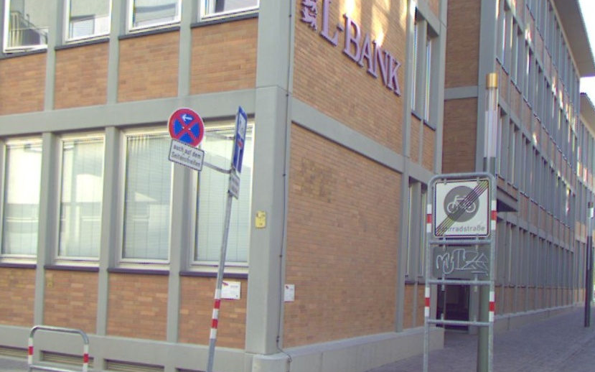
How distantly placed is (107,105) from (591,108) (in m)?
46.0

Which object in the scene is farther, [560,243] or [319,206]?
[560,243]

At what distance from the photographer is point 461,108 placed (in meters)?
21.4

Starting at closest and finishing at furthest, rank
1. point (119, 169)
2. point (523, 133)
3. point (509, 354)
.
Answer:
point (119, 169) < point (509, 354) < point (523, 133)

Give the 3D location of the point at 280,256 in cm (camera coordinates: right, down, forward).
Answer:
(-22, 86, 891)

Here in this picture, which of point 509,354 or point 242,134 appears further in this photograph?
point 509,354

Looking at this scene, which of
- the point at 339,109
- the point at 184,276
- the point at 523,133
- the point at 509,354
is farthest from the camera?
the point at 523,133

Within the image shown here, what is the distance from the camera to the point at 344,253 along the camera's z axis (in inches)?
436

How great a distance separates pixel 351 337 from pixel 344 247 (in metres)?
1.39

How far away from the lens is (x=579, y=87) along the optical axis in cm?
4135

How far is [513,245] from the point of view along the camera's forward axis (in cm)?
2452

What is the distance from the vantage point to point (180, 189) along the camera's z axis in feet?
31.2

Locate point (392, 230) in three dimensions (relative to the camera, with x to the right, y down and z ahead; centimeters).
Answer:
(172, 80, 1323)

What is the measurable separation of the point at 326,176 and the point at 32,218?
4583 mm

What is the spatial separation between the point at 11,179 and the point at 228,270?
4430 mm

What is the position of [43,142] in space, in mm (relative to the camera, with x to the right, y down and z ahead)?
(-3880, -644, 10689)

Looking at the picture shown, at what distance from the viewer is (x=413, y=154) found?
47.0ft

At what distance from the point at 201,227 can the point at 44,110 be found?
129 inches

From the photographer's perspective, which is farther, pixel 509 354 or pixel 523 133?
pixel 523 133

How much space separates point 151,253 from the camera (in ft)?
32.2

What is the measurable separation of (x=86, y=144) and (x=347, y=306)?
4655mm

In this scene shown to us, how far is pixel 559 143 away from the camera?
3427 centimetres

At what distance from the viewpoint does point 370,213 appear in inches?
480
